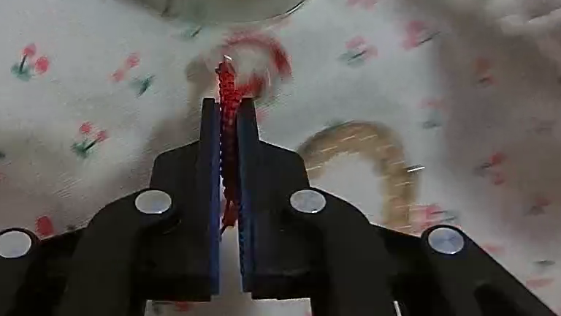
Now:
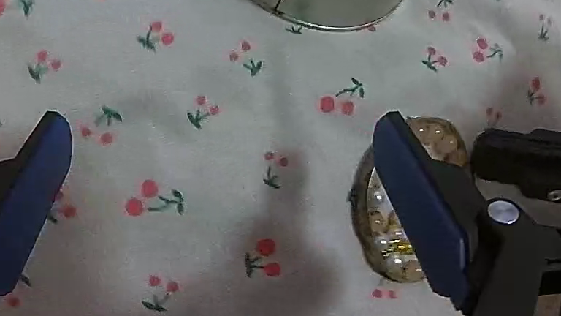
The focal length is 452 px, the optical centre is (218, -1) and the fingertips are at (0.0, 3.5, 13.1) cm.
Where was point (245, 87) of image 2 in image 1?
[135, 108]
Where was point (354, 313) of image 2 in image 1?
out of view
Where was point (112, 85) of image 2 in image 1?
out of view
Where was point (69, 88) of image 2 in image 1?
out of view
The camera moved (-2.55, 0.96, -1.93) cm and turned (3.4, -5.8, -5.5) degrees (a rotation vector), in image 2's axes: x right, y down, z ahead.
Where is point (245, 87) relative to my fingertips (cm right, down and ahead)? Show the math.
Same point in image 1: (135, 108)
Lens distortion: small
Corrected for the turn = (135, 108) rotated by (-3.4, 5.8, 5.5) degrees = (169, 129)
Parallax in x = 169 - 245 = -76 px
Pixels from centre = 169 - 218 = -49 px
Depth = (focal length · move right - pixels from centre · move ahead) / parallax = (452 · (-2.55) - (-49) · (-1.93)) / (-76) = (-1152.6 - 94.57) / (-76) = -1247.17 / (-76) = 16.4 cm
Right of the camera = (x - centre x) · depth / focal length = (245 - 218) · 16.4 / 452 = 1.0 cm
Down from the camera = (y - centre y) · depth / focal length = (87 - (-1)) · 16.4 / 452 = 3.2 cm
Offset = (right, down, depth) - fingertips = (1.0, 3.2, 16.4) - (0.0, 3.5, 13.1) = (1.0, -0.3, 3.3) cm
Between the fingers? no
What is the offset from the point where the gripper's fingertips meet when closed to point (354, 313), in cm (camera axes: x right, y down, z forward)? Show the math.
Same point in image 1: out of view, so can't triangulate
Estimated depth ≈ 12.3 cm
Right of the camera ≈ 4.7 cm
Down from the camera ≈ 10.8 cm
Offset = (right, down, depth) - fingertips = (4.7, 10.8, 12.3) - (0.0, 3.5, 13.1) = (4.7, 7.3, -0.8) cm
Between the fingers? no
